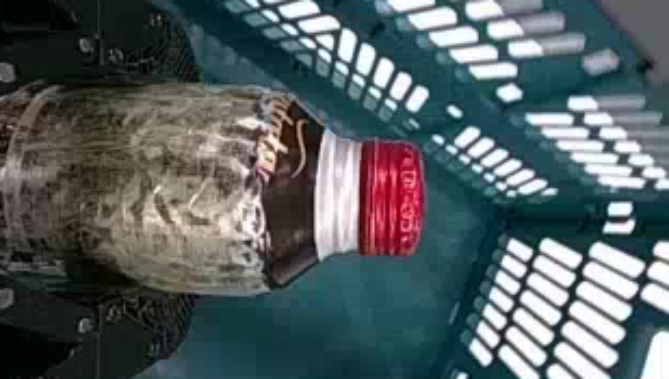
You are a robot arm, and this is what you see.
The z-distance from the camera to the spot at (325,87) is 334 millimetres.
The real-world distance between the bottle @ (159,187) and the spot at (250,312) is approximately 204 millimetres.
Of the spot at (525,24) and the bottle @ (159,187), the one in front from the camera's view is the bottle @ (159,187).
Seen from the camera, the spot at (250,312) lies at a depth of 320 millimetres.
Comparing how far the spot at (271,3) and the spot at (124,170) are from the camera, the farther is the spot at (271,3).
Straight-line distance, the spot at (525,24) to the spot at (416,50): 67 millimetres.
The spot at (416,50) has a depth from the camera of 246 millimetres.
